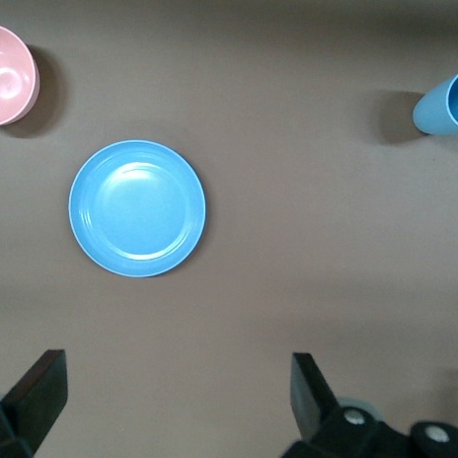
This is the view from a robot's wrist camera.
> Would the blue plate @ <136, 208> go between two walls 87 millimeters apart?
No.
